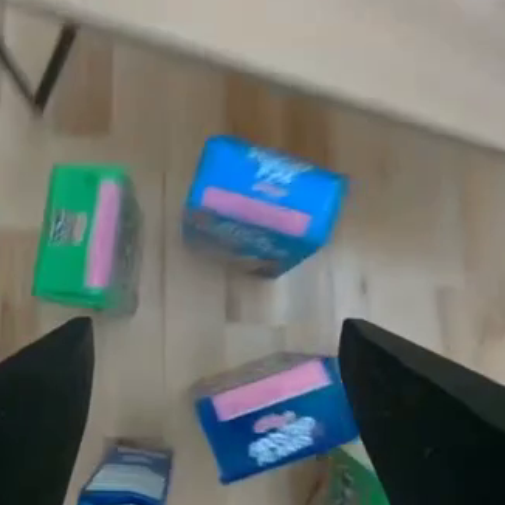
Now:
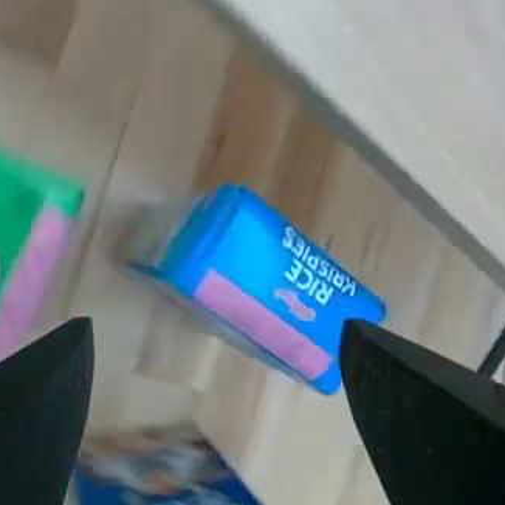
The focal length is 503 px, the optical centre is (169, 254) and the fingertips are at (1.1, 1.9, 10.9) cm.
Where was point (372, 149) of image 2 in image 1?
[279, 86]
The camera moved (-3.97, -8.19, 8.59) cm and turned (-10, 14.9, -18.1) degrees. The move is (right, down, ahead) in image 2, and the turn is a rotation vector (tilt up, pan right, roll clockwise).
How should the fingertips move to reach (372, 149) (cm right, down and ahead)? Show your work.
In image 1: (279, 86)
Lens distortion: small
Corrected for the turn = (279, 86) rotated by (10, -14.9, 18.1) degrees = (213, 15)
Parallax in x = 213 − 372 = -159 px
Pixels from centre = 213 − 169 = 44 px
Depth = (focal length × move right − pixels from centre × move ahead) / parallax = (503 × (-3.97) − 44 × 8.59) / (-159) = (-1996.91 − 377.96) / (-159) = -2374.87 / (-159) = 14.9 cm
Right of the camera = (x − centre x) × depth / focal length = (372 − 169) × 14.9 / 503 = 6.0 cm
Down from the camera = (y − centre y) × depth / focal length = (149 − 254) × 14.9 / 503 = -3.1 cm
From the fingertips = (right, down, depth) − fingertips = (6.0, -3.1, 14.9) − (1.1, 1.9, 10.9) = (4.9, -5.0, 4.0) cm
Between the fingers? no
